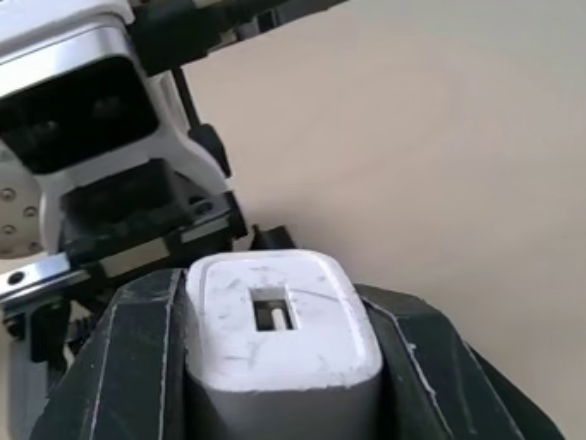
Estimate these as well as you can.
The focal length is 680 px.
extra camera distance the point at column 129, row 66 compared to the point at column 461, row 348: 3.4 inches
spatial distance the point at column 105, row 35 to the white charger at column 280, row 389: 4.5 inches
lens-to-white charger at column 280, row 389 distance: 2.7 inches
farther from viewpoint the point at column 24, row 408 vs the point at column 411, row 318: the point at column 24, row 408
estimated depth of the point at column 14, row 391: 6.7 inches
the point at column 105, row 35 depth (from camera): 6.2 inches
the point at column 511, row 423 depth estimate: 2.6 inches
